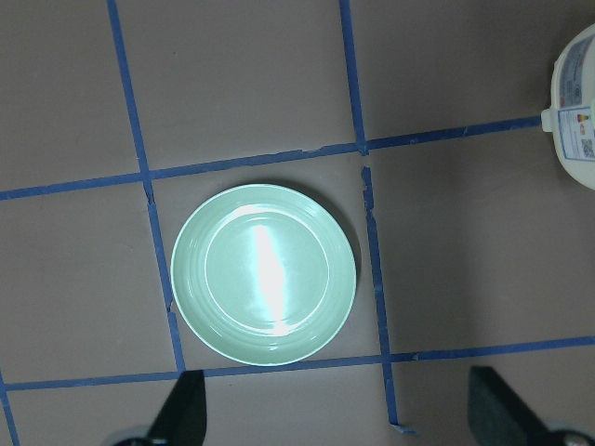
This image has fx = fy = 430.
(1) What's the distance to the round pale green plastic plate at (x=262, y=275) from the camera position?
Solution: 48.1 centimeters, roughly.
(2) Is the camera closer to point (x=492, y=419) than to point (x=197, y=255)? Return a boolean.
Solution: true
